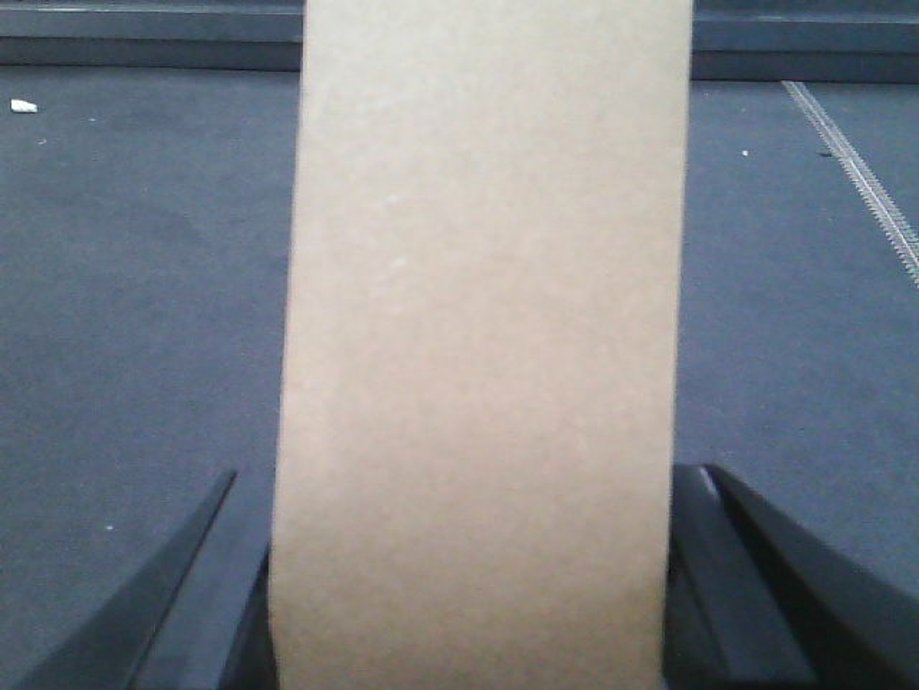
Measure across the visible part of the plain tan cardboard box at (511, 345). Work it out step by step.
Actual size: about 4.7 cm
Opposite edges: (286, 336), (675, 353)
Size in the image = sqrt((675 - 286)^2 + (353 - 336)^2) = 389 px
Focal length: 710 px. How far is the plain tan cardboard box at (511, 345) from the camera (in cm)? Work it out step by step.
Distance from the camera = focal length * actual size / size in the image = 710 * 4.7 / 389 = 8.6 cm
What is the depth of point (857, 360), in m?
0.579
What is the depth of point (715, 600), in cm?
10.3
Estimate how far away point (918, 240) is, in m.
0.712
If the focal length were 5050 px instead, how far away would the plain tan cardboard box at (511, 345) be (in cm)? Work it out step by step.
Distance from the camera = focal length * actual size / size in the image = 5050 * 4.7 / 389 = 61.0 cm
